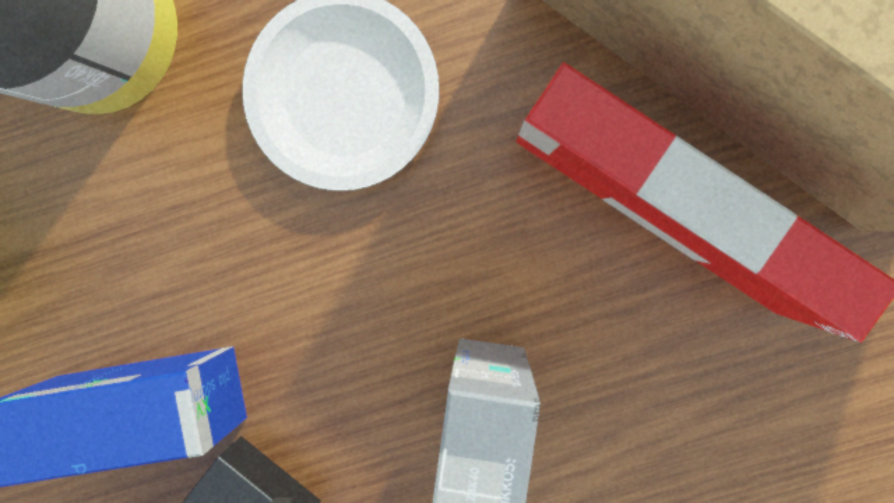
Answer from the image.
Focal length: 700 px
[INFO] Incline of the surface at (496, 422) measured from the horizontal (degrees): 0
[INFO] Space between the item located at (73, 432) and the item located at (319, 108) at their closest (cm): 6
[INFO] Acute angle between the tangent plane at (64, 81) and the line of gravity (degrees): 0
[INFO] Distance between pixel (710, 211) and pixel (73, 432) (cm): 17
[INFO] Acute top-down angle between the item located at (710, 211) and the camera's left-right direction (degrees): 33
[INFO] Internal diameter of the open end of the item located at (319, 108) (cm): 5
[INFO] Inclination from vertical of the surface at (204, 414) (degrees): 0
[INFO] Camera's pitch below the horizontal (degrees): 86
